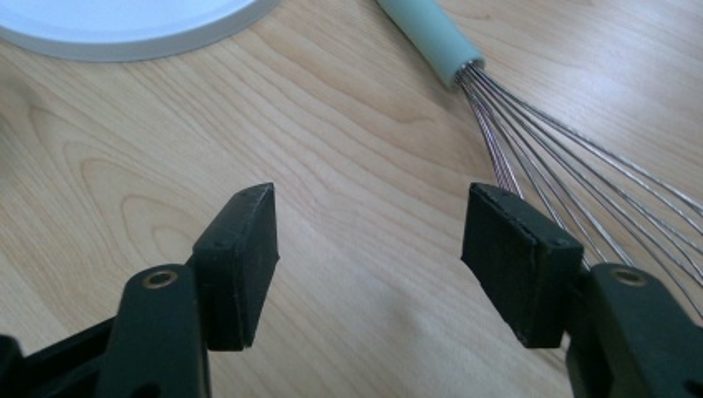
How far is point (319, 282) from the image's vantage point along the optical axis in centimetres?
14.6

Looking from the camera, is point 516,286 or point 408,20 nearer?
point 516,286

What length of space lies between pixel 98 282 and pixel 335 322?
0.095m

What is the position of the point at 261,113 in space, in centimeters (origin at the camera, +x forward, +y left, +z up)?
(18.3, 4.5, 4.3)

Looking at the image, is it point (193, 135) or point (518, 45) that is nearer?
point (193, 135)

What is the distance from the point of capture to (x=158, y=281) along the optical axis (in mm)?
68

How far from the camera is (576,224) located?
6.52 inches

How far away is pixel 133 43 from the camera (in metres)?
0.187

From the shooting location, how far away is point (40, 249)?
146 mm

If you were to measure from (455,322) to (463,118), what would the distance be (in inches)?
4.09

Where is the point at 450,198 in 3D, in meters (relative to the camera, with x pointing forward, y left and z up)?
(0.167, -0.046, 0.000)

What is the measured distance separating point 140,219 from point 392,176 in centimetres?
11.3

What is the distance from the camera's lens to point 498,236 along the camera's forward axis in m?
0.085

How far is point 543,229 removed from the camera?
0.249 feet

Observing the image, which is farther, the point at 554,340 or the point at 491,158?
the point at 491,158

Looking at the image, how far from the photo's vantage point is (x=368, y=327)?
0.458 feet

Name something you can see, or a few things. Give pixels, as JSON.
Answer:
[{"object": "whisk", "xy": [531, 125]}]

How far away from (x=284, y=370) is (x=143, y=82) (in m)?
0.161
